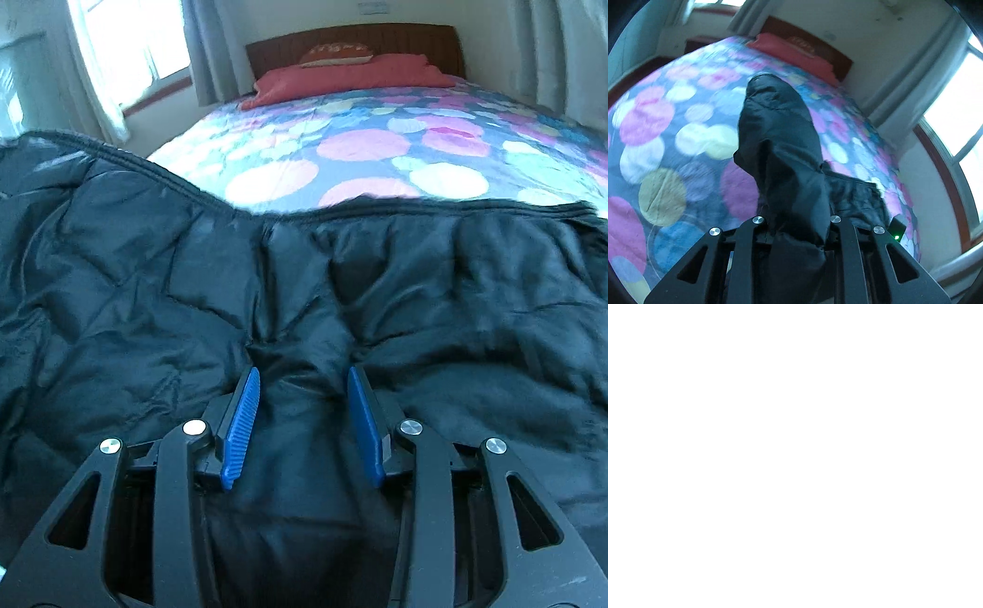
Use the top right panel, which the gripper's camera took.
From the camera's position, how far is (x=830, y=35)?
4.076ft

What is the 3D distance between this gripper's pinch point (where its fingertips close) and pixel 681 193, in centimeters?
20.8

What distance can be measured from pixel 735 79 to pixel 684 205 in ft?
1.661

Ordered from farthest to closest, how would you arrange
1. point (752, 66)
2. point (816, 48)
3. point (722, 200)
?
point (816, 48), point (752, 66), point (722, 200)

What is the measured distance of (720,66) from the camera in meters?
0.497

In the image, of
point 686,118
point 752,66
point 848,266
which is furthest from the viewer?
point 752,66

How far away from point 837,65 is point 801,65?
2.281 ft

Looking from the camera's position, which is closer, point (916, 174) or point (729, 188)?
point (729, 188)

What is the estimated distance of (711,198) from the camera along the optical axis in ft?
0.695

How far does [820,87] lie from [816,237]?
42.93 inches

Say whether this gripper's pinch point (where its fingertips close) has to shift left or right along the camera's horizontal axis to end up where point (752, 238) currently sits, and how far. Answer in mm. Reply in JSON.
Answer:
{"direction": "left", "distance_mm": 22}

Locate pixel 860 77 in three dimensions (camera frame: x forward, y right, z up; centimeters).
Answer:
(133.1, 72.1, 90.5)

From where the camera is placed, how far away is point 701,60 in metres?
0.457

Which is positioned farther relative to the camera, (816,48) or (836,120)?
(816,48)

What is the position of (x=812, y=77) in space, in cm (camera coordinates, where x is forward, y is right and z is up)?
(108.0, 13.5, 66.9)

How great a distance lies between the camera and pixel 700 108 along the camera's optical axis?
0.312 m

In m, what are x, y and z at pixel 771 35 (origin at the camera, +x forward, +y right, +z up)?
(1.076, -0.265, 1.269)

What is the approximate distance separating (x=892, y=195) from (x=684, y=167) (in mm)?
801

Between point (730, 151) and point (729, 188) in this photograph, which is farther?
point (730, 151)

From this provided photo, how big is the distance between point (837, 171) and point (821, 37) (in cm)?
168.8

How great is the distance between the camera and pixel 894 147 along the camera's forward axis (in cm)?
82.8

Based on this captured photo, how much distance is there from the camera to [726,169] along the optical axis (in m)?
0.264

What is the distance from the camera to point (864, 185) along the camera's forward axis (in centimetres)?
40.6

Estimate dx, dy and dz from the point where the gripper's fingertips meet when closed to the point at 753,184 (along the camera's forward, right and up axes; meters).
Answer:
(0.147, -0.087, -0.019)

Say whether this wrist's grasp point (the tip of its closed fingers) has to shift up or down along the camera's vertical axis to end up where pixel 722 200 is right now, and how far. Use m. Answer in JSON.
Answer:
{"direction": "down", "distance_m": 0.041}

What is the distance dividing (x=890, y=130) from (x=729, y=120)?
94.1 cm

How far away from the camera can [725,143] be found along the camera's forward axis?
0.974 ft
